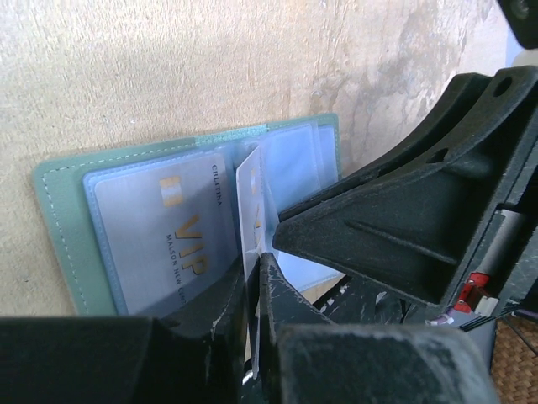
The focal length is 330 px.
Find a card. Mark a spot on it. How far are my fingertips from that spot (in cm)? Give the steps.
Where the fingertips would meet: at (255, 260), depth ≈ 14.8 cm
Card: at (161, 212), depth ≈ 12.6 cm
Forward = object depth - fingertip depth = 12.6 - 14.8 = -2.2 cm
Right of the fingertips ≈ -3.5 cm
Down from the fingertips ≈ -2.2 cm
Total distance = sqrt(forward^2 + right^2 + down^2) = sqrt((-2.2)^2 + (-3.5)^2 + (-2.2)^2) = 4.7 cm
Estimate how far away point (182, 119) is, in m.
0.135
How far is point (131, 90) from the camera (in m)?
0.119
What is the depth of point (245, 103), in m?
0.156
